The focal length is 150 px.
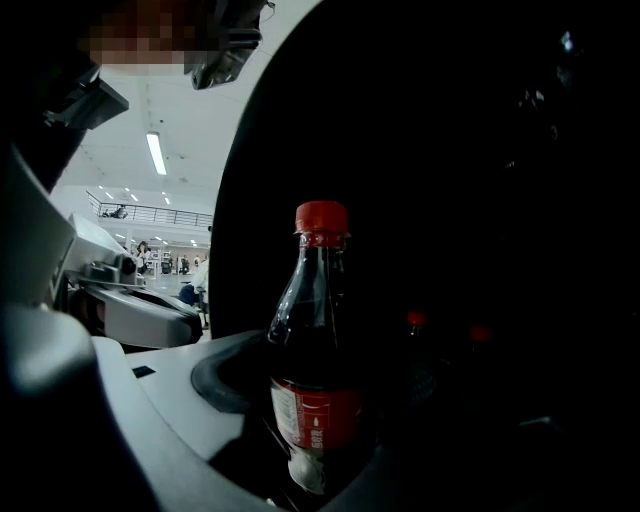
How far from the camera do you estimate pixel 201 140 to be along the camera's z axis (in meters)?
1.681

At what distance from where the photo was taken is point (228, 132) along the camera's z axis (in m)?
1.675

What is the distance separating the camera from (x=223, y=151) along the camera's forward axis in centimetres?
203.5

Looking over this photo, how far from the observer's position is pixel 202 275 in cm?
154.8

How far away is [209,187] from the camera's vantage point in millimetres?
3002

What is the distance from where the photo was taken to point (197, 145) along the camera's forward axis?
5.751 ft
